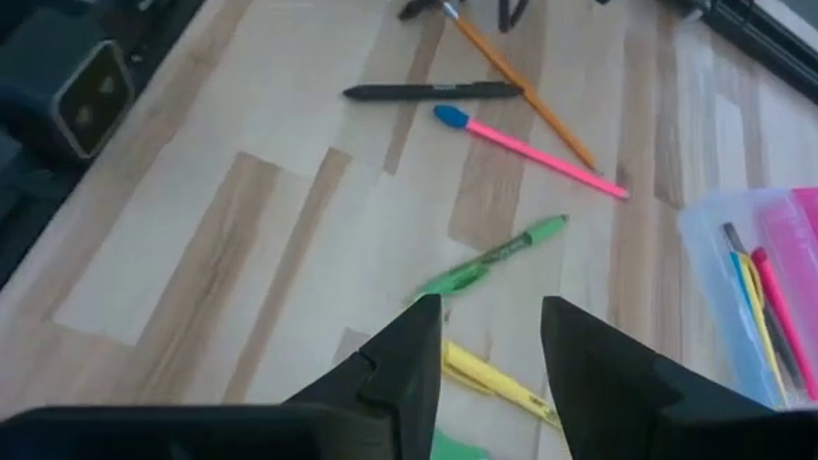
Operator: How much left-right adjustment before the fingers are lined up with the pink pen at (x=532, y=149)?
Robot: right 5.1cm
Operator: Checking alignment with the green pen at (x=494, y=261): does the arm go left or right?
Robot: right
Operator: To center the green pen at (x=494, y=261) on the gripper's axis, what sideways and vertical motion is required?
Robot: right 1.8cm / down 6.5cm
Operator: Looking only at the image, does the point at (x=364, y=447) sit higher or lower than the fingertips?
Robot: lower
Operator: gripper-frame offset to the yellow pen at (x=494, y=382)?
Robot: right 1.5cm / down 11.7cm / forward 12.2cm
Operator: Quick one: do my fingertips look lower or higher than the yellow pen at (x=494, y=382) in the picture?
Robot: higher
